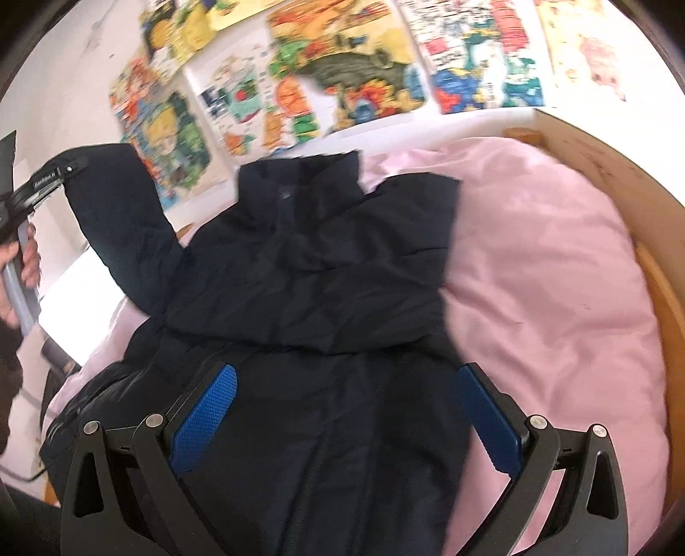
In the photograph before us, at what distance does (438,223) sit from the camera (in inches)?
10.00

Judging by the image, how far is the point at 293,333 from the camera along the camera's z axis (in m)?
0.242

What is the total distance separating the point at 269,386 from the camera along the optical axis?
202 millimetres

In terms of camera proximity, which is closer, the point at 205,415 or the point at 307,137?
the point at 205,415

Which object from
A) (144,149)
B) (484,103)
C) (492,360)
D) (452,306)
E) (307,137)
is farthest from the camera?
(144,149)

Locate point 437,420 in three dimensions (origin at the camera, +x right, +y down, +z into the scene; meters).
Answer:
(0.059, 0.085, 0.147)

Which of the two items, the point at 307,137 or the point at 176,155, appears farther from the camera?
the point at 176,155

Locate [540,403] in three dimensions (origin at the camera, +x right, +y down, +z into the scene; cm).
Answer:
(11.0, 6.6, 10.8)

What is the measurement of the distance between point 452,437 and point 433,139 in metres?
0.572

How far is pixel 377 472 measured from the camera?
13.2cm

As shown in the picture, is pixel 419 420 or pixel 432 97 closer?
pixel 419 420

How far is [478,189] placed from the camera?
255mm

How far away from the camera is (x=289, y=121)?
532 mm

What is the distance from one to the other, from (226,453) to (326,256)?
22.2 centimetres

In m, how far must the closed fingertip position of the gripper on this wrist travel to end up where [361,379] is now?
0.079

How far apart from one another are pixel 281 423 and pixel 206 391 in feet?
0.338

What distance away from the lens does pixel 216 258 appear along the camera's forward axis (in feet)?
1.199

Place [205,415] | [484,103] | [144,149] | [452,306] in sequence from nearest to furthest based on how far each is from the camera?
[205,415] → [452,306] → [484,103] → [144,149]

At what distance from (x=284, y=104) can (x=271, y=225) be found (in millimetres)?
357

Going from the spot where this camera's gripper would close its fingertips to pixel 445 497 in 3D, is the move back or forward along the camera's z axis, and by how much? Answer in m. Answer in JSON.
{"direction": "back", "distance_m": 0.021}

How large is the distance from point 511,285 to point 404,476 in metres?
0.153

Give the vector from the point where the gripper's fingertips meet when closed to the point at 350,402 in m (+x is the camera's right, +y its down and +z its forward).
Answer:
(0.003, 0.048, 0.053)

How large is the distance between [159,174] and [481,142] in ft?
3.116

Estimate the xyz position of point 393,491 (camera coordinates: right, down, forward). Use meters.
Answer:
(0.028, 0.119, 0.119)

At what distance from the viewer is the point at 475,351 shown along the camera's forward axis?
6.79 inches

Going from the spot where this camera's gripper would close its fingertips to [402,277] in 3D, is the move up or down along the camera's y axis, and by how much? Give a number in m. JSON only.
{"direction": "up", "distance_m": 0.046}

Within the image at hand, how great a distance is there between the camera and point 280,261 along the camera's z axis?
32.3cm
